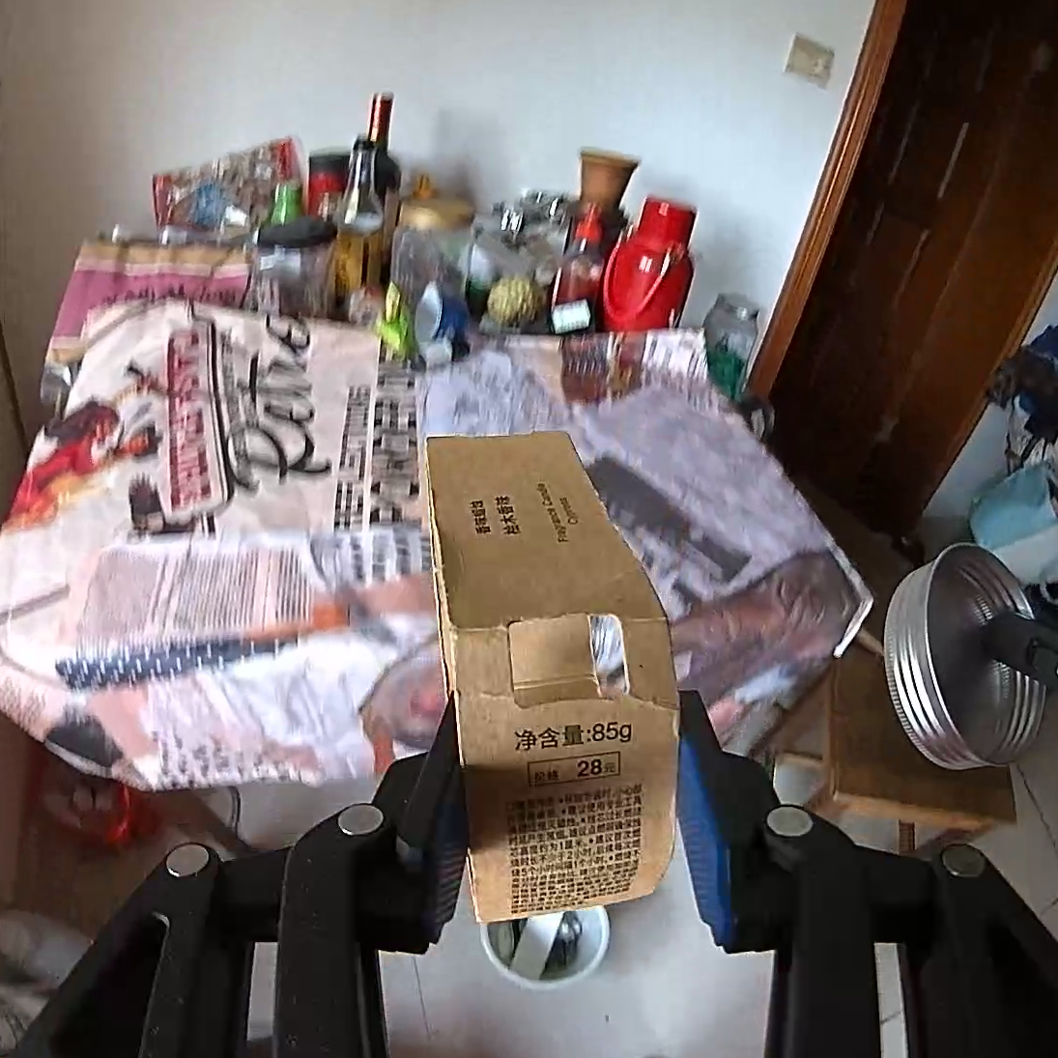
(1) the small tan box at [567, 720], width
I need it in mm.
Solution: Around 39 millimeters across.
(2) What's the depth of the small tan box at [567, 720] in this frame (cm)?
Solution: That's 9.7 centimeters.
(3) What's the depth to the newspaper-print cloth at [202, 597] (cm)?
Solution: The depth is 36.2 centimeters.
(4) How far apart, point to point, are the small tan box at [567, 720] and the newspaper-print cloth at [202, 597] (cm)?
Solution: Looks like 37.3 centimeters.
